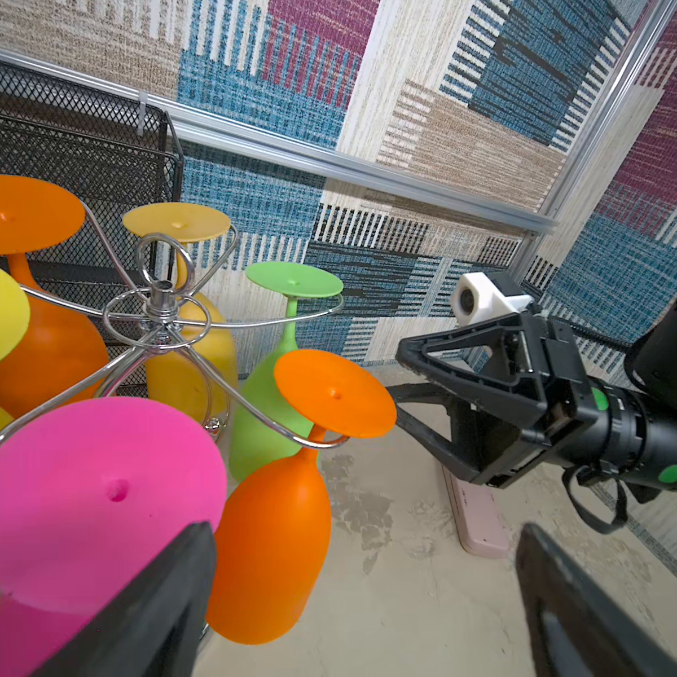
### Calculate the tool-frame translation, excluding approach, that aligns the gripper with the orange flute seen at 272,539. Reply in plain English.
It's 54 mm left and 116 mm down in the gripper's frame.

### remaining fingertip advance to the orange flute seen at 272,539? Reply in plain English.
The orange flute seen at 272,539 is 84 mm ahead.

